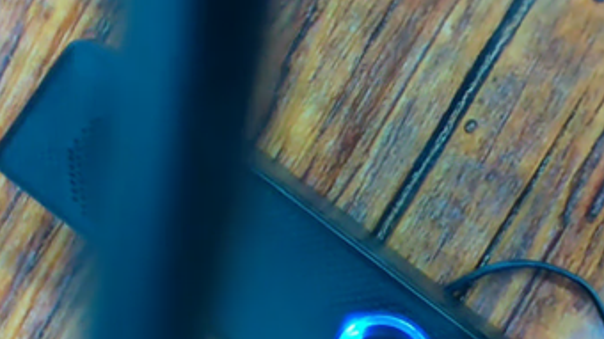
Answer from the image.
**At what distance from the camera does pixel (251,274) appear?
Options: 29.2 cm | 19.8 cm**
29.2 cm

**So how far is pixel (251,274) from pixel (125,29)?
Options: 27.3 cm | 13.3 cm**
13.3 cm

**For this image, determine the depth of pixel (437,288).
Options: 31.3 cm | 56.7 cm | 17.3 cm | 9.6 cm**
31.3 cm

**Estimate, in the real 3D scene, the distance from pixel (297,220) to pixel (437,288).
Options: 3.1 cm | 14.6 cm | 31.8 cm | 6.7 cm**
6.7 cm

**Check whether the distance from the camera to pixel (16,265) is below 20 cm.
Options: Yes | No**
No

**How far off is pixel (473,265) from whoever took this picture?
Options: 71.2 cm | 7.7 cm | 16.2 cm | 33.9 cm**
33.9 cm

**How far does the camera sit from pixel (297,220)?
Options: 28.8 cm | 54.9 cm**
28.8 cm

